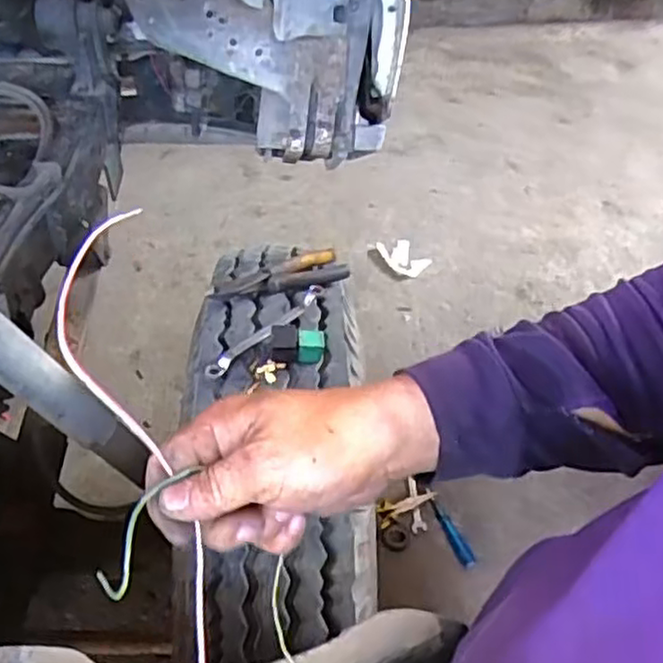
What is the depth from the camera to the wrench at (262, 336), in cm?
73.7
